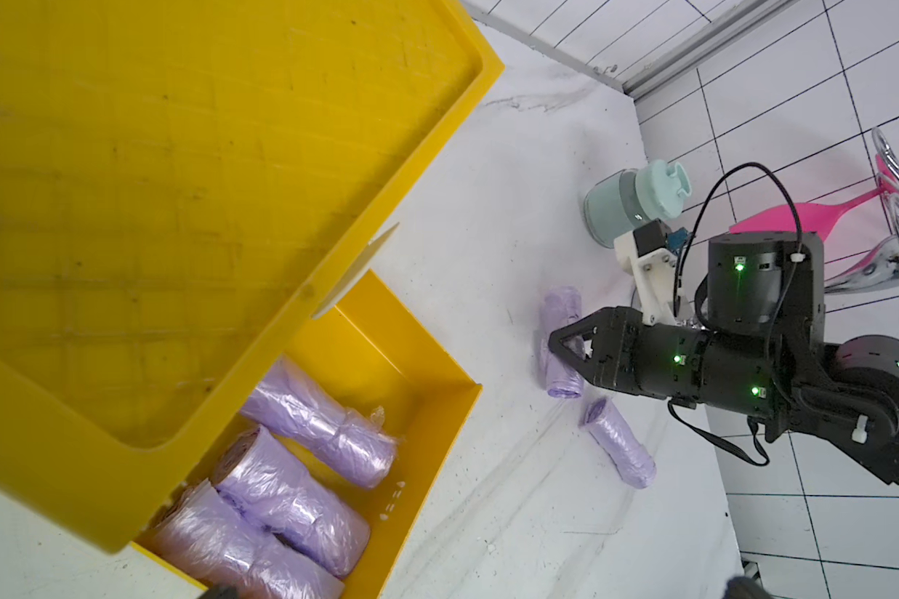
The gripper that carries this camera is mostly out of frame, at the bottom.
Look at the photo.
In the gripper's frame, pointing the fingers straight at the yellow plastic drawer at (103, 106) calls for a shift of 7.5 centimetres left and 7.9 centimetres up.
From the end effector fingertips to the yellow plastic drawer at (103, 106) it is 11.9 centimetres.
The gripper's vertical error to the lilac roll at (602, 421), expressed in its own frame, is 22.7 centimetres down.
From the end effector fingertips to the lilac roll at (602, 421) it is 43.7 centimetres.
